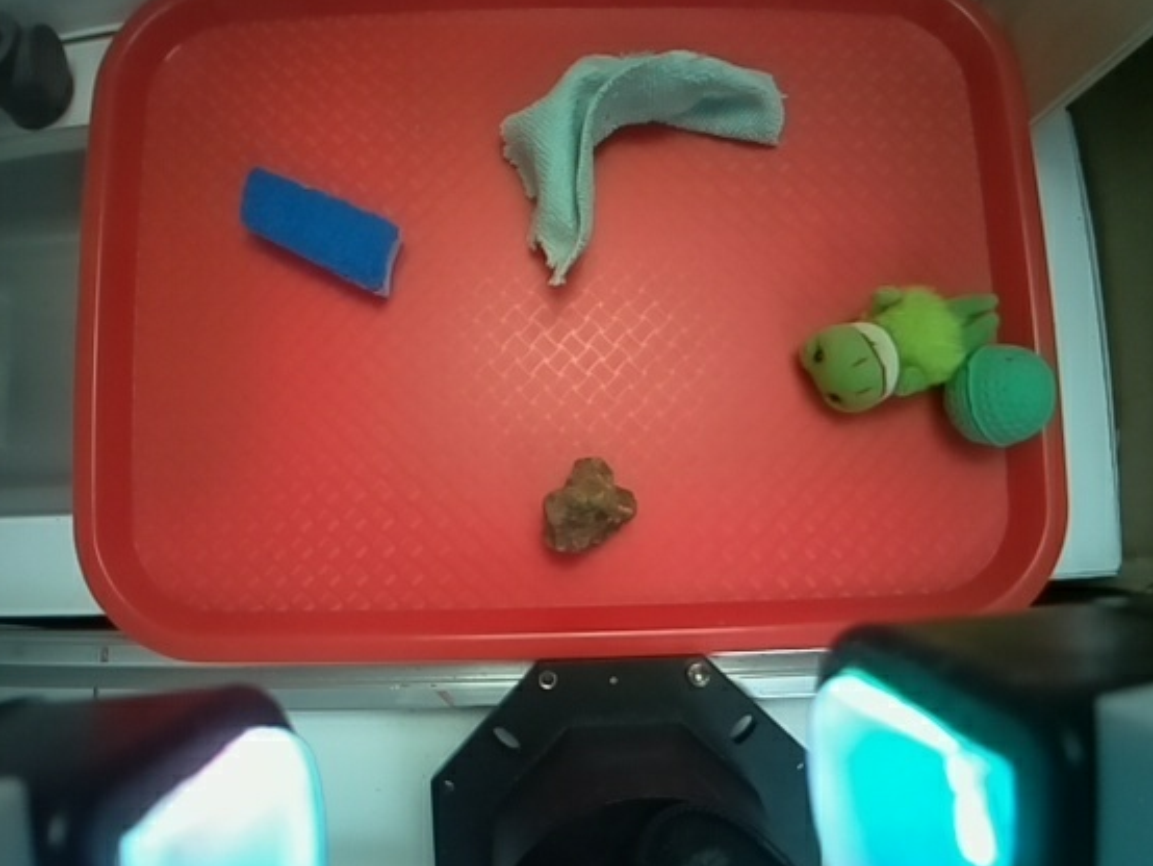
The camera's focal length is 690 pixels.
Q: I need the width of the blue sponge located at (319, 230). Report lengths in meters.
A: Close to 0.027 m.
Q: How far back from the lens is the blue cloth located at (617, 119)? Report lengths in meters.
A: The depth is 0.269 m.
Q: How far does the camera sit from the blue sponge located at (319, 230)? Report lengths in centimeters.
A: Roughly 26.6 cm from the viewpoint.
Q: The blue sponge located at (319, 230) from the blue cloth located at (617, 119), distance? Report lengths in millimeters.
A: It's about 126 mm.
